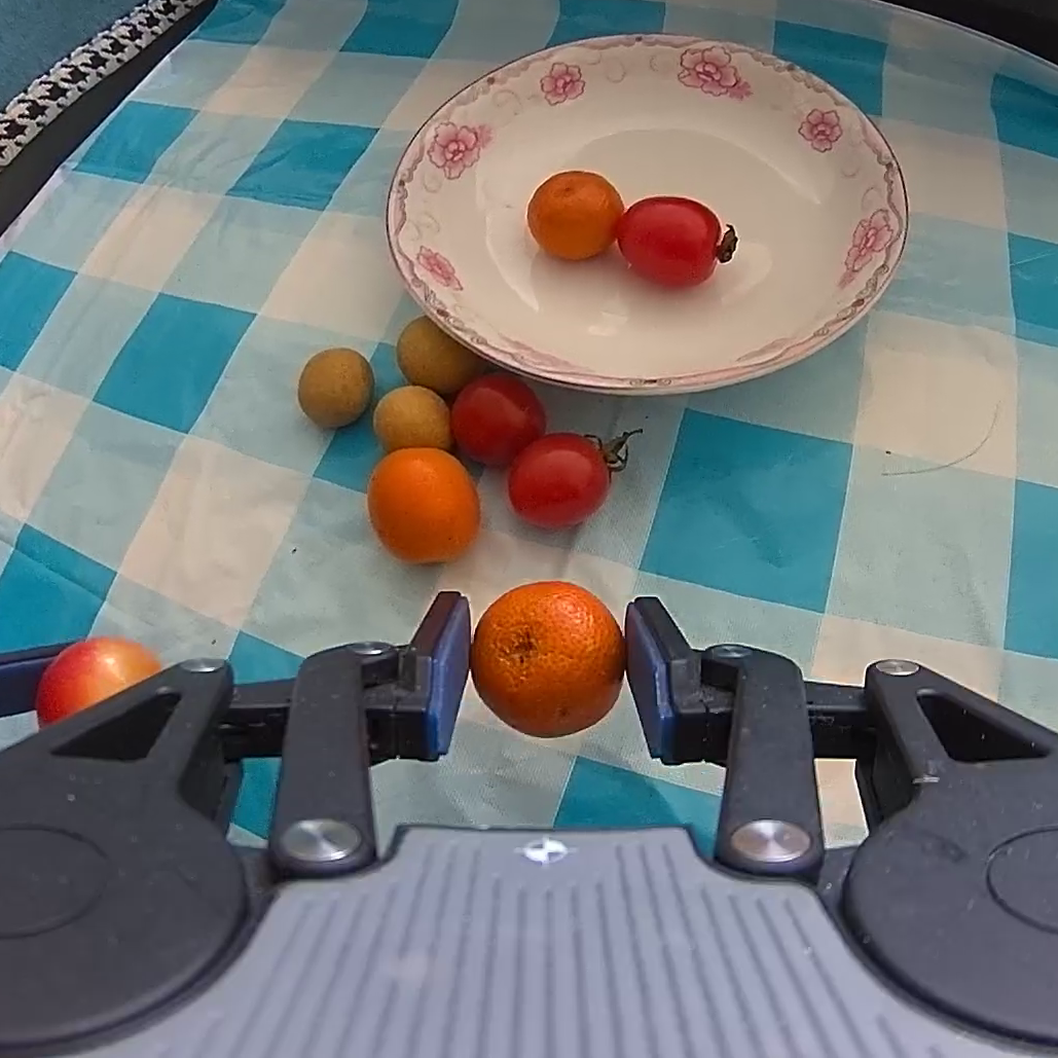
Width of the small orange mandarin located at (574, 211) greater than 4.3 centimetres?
no
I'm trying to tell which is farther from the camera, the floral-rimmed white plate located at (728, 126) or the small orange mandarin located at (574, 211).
floral-rimmed white plate
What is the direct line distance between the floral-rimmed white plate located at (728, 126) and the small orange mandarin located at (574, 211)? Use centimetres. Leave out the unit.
9.3
